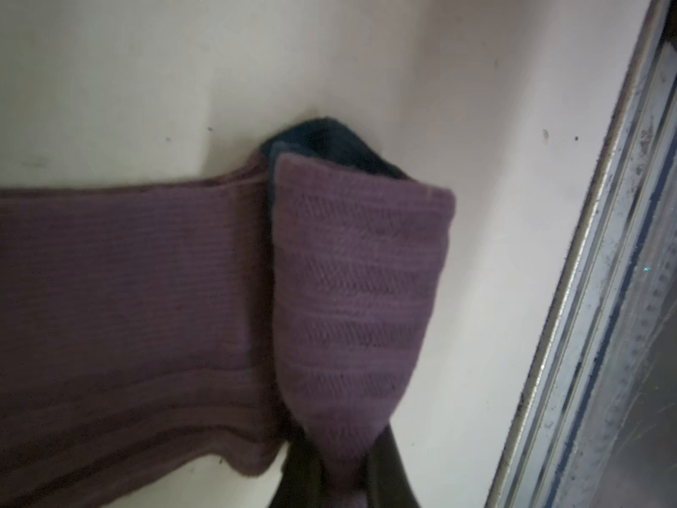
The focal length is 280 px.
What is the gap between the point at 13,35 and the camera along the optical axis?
0.202ft

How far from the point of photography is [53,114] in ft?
0.216

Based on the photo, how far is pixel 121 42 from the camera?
0.222 feet

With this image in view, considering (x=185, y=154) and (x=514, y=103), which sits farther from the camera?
(x=514, y=103)

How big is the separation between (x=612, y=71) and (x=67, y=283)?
0.240 m

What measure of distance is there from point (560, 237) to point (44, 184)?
21.0 cm

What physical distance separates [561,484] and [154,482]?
0.264 m

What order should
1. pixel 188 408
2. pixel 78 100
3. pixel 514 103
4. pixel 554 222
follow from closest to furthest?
1. pixel 78 100
2. pixel 188 408
3. pixel 514 103
4. pixel 554 222

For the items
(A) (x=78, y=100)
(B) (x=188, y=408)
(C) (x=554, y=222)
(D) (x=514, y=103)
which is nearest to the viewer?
(A) (x=78, y=100)

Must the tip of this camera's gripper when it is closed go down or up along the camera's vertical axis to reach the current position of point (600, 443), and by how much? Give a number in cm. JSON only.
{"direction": "down", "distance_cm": 8.7}

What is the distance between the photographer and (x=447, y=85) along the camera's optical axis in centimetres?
10.5

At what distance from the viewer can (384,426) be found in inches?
3.00

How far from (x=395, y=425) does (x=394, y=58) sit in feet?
0.459

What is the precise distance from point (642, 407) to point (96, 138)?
15.32 inches

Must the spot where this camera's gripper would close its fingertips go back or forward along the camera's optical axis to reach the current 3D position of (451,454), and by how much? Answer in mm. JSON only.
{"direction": "forward", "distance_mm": 58}

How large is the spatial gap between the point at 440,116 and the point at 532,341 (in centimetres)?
13.4

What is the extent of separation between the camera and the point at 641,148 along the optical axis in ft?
0.539

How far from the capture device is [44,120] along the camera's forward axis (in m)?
0.066

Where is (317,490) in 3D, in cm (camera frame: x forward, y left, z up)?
(6.0, 0.4, -4.7)

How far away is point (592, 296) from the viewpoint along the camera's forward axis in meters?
0.175

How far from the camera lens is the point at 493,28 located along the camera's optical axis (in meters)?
0.108

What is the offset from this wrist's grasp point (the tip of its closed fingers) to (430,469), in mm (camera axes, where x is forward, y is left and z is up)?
(53, -47, -54)

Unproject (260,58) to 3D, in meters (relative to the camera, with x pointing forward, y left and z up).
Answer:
(0.079, 0.022, 0.051)

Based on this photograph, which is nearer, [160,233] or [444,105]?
[160,233]

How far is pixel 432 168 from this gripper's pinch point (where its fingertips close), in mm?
90

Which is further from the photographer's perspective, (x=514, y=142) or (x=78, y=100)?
(x=514, y=142)

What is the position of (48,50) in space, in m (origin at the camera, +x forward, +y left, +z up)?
(0.064, 0.064, 0.042)
